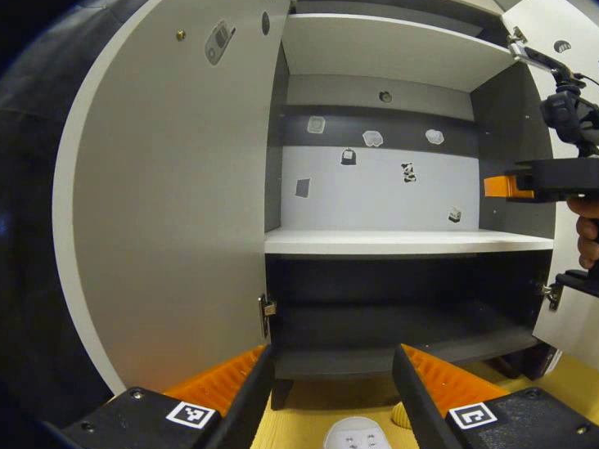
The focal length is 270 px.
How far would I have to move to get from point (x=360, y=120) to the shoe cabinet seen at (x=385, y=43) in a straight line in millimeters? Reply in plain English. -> Point (x=360, y=120) and the shoe cabinet seen at (x=385, y=43) are 213 millimeters apart.
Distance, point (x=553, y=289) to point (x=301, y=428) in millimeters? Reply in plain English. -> In the real scene, point (x=553, y=289) and point (x=301, y=428) are separated by 466 millimeters, point to point.
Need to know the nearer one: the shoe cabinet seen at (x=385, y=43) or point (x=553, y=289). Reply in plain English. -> When the shoe cabinet seen at (x=385, y=43) and point (x=553, y=289) are compared by distance to the camera, the closer is point (x=553, y=289).
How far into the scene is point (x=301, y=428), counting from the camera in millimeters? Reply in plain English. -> Judging by eye, point (x=301, y=428) is 285 millimeters from the camera.
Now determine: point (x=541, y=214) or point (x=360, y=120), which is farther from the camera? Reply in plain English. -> Between point (x=541, y=214) and point (x=360, y=120), the object deeper in the scene is point (x=360, y=120).
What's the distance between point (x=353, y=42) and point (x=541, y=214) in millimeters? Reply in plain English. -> The straight-line distance between point (x=353, y=42) and point (x=541, y=214) is 518 millimeters.
